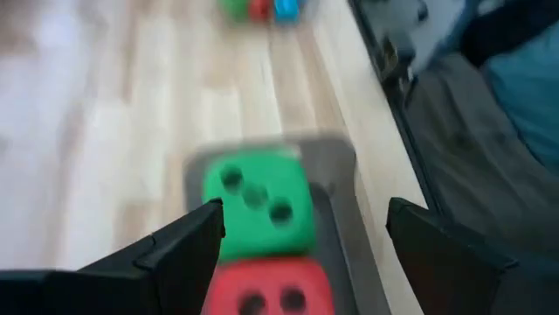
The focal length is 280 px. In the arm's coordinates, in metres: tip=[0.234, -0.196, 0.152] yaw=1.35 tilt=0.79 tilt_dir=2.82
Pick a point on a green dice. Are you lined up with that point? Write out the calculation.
Green dice: at (255, 203)
Where the gripper would land, going straight down: (284, 244)
Error right in the picture: about -0.020 m
Error up in the picture: about 0.027 m
Picture right, in the arm's axes = (cos(yaw), sin(yaw)) = (cos(1.35), sin(1.35)) = (0.219, 0.976)
Picture up, in the arm's axes = (-sin(yaw), cos(yaw)) = (-0.976, 0.219)
Move = error right * picture right + error up * picture up = -0.020 * (0.219, 0.976) + 0.027 * (-0.976, 0.219) = (-0.031, -0.014) m
Goal = tip + move = (0.234, -0.196) + (-0.031, -0.014) = (0.203, -0.210) m
Distance to move = sqrt((-0.031)^2 + (-0.014)^2) = 0.034 m
Lined up (within 0.02 m)? 0.034 >= 0.02, so no
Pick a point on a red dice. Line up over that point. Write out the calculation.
Red dice: at (271, 289)
Where the gripper would land, going straight down: (284, 244)
Error right in the picture: about -0.008 m
Error up in the picture: about -0.027 m
Picture right, in the arm's axes = (cos(yaw), sin(yaw)) = (cos(1.35), sin(1.35)) = (0.219, 0.976)
Picture up, in the arm's axes = (-sin(yaw), cos(yaw)) = (-0.976, 0.219)
Move = error right * picture right + error up * picture up = -0.008 * (0.219, 0.976) + (-0.027) * (-0.976, 0.219) = (0.025, -0.014) m
Goal = tip + move = (0.234, -0.196) + (0.025, -0.014) = (0.259, -0.210) m
Distance to move = sqrt(0.025^2 + (-0.014)^2) = 0.029 m
Lined up before the move (within 0.02 m)? 0.029 >= 0.02, so no
